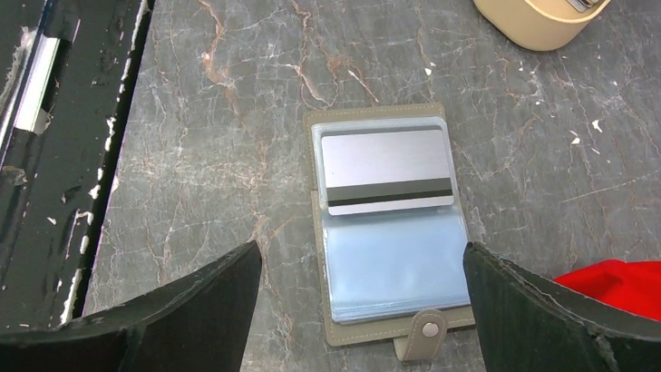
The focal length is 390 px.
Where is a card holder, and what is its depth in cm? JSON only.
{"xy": [391, 259], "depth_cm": 25.1}
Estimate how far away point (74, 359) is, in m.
0.054
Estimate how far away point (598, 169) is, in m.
0.304
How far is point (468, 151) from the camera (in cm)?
29.2
